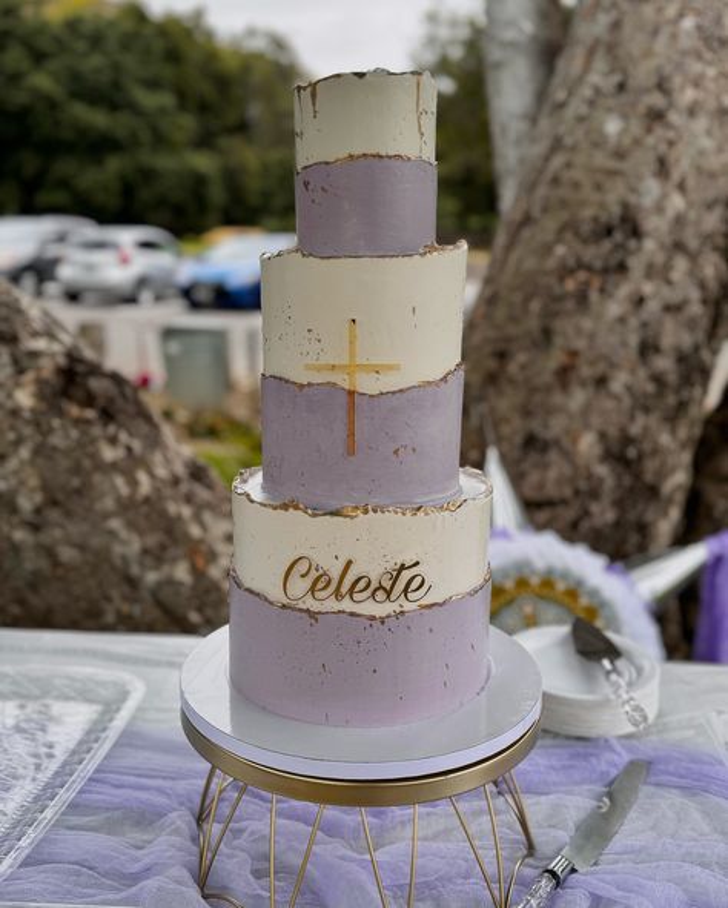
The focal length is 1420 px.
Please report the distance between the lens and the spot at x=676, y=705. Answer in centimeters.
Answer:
Approx. 153.9 cm
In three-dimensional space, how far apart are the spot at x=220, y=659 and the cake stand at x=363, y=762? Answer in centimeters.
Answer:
Approx. 22.5 cm
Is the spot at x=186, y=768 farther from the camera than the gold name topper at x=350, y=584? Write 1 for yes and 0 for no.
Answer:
1
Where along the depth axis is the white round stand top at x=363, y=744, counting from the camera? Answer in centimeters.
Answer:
Approx. 114.6 cm
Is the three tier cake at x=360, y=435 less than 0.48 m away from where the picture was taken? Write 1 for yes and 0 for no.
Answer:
0
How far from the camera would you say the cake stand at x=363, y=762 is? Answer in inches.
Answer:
Approx. 44.0 in
